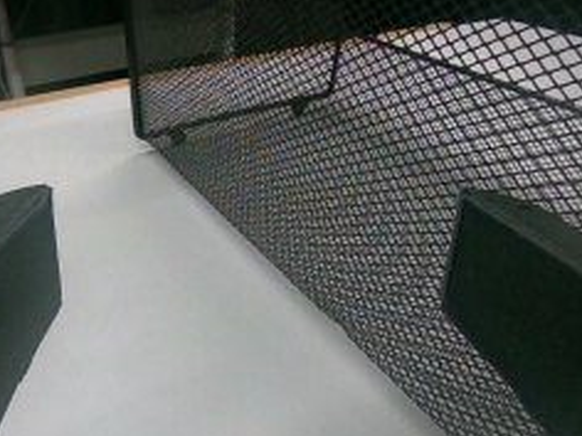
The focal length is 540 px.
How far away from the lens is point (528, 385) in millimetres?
93

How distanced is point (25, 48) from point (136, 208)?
5.068 feet

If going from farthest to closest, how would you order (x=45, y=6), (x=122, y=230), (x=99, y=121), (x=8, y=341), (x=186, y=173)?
(x=45, y=6) > (x=99, y=121) > (x=186, y=173) > (x=122, y=230) > (x=8, y=341)

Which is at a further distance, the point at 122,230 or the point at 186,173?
the point at 186,173

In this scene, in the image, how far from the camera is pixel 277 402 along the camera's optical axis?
0.202m

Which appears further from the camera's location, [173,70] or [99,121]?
[99,121]

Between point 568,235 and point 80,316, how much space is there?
7.89 inches

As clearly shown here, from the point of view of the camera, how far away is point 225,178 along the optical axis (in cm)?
29.5

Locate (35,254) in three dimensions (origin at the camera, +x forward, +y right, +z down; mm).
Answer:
(90, -45, 7)

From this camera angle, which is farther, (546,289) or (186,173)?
(186,173)

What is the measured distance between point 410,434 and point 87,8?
6.008ft

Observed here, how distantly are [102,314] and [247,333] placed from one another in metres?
0.067

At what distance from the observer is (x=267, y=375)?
212 mm

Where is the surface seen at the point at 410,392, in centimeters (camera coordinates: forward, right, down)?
(20.8, 4.4, 6.6)

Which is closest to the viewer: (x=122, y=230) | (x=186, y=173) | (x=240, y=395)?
(x=240, y=395)

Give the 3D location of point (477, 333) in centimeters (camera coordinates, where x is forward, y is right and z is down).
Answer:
(10.5, 3.4, 2.2)

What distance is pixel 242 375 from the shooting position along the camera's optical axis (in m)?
0.211

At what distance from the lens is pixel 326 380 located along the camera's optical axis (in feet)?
0.699

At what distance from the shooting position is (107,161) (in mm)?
360

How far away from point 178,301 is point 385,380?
3.83 inches

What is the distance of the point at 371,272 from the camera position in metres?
0.213

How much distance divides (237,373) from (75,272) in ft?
0.338

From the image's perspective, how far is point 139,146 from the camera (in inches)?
14.97
